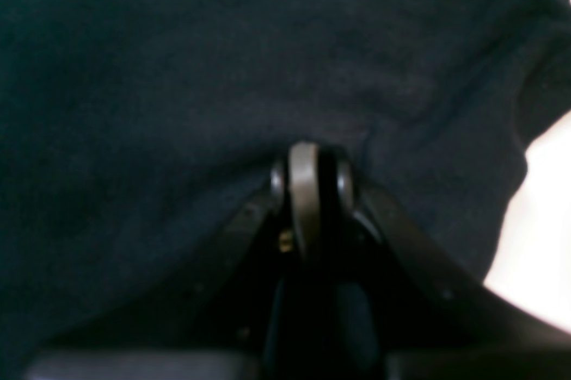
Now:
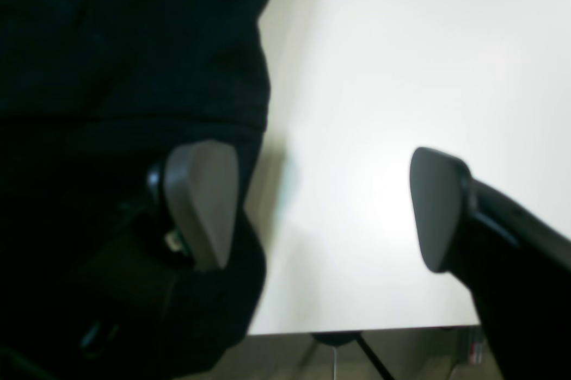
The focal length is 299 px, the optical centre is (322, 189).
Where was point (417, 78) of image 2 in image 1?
out of view
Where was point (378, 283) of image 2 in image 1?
out of view
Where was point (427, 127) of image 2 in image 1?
out of view
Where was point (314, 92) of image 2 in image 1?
out of view
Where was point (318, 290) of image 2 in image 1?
out of view
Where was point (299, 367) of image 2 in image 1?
out of view
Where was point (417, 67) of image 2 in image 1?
out of view
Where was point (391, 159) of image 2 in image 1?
out of view
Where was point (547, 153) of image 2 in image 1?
out of view
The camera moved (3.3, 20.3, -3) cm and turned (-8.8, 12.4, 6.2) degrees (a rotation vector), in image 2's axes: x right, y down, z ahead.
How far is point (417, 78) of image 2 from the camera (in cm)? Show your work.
In image 1: out of view, so can't triangulate
Depth by eye ~ 18.9 cm
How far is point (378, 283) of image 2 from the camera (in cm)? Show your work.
In image 1: out of view, so can't triangulate
Depth by eye ~ 18.5 cm
